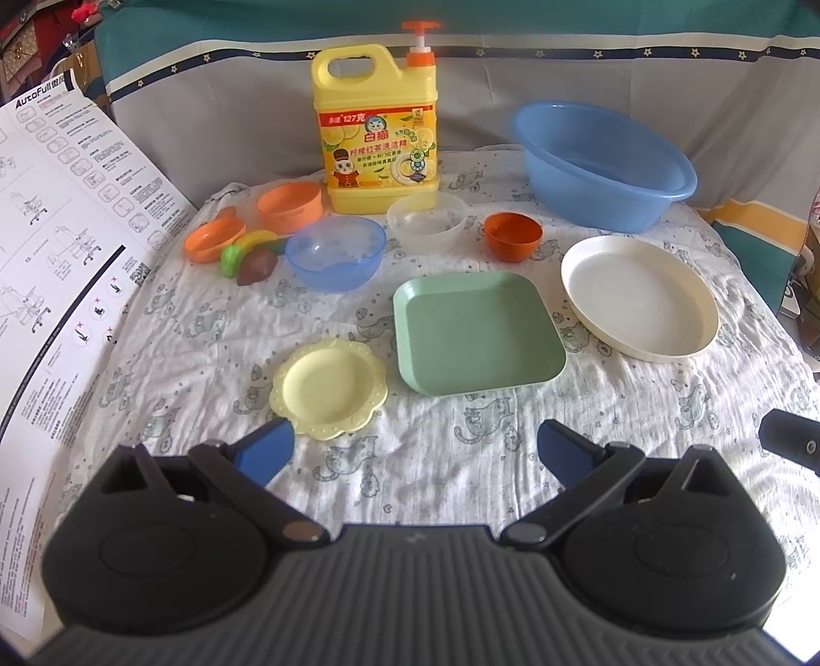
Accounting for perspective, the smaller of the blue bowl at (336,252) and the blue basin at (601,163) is the blue bowl.
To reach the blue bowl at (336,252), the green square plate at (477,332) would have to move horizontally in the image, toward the left.
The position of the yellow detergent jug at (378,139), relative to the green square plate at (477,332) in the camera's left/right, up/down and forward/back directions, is 10.0 cm to the left, 23.2 cm up and 7.3 cm forward.
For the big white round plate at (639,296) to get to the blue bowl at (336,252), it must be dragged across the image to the left.
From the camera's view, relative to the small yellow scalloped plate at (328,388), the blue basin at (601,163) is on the right.
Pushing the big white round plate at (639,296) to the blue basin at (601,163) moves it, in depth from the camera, farther
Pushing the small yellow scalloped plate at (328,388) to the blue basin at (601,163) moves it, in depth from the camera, farther
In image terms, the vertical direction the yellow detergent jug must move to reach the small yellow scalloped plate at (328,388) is down.
